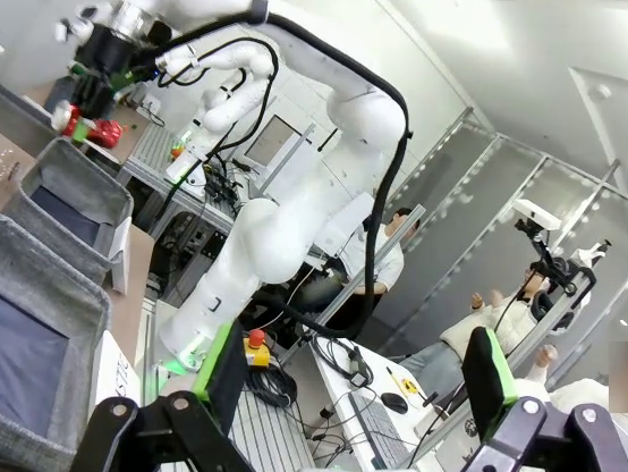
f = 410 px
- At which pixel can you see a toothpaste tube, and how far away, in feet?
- This image doesn't seem to have a toothpaste tube in it.
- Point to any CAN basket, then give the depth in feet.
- [105, 190], 2.7 feet
